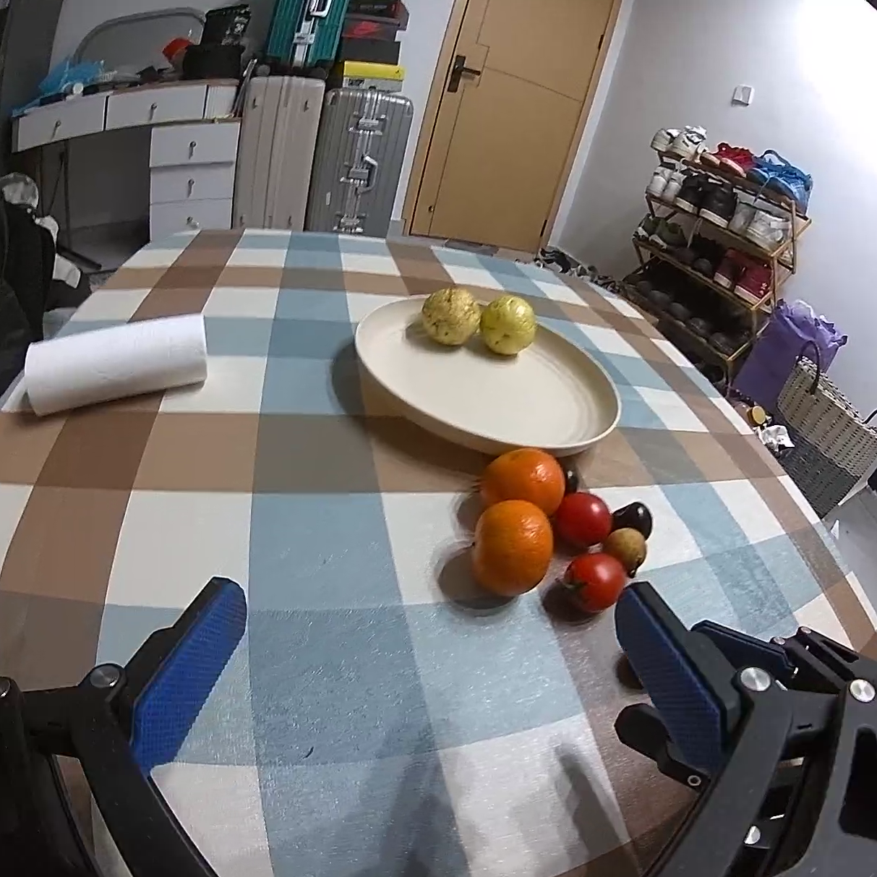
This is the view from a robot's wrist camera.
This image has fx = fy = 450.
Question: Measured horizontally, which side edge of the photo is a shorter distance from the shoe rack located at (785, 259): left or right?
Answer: right

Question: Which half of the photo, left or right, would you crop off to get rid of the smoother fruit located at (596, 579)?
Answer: right

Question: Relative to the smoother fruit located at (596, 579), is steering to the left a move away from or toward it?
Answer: away from

